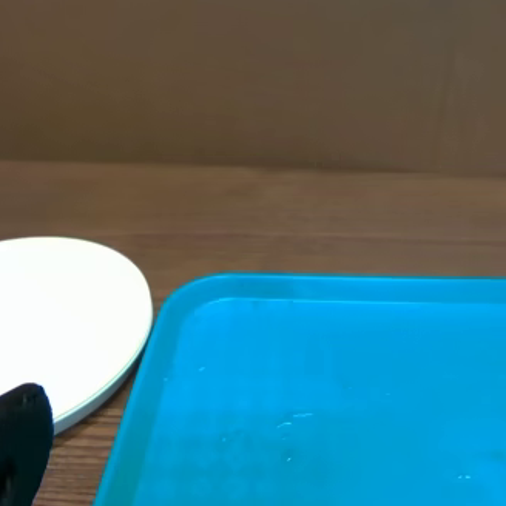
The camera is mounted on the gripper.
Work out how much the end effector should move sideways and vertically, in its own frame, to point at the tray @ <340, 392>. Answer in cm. Right 2.7 centimetres, then down 14.9 centimetres.
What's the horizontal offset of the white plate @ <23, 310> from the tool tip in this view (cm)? Left 19.5 centimetres.
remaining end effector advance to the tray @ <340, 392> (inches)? Approximately 6.3 inches.
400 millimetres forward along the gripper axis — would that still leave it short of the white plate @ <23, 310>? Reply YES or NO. NO.
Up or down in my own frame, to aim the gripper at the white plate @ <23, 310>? Down.
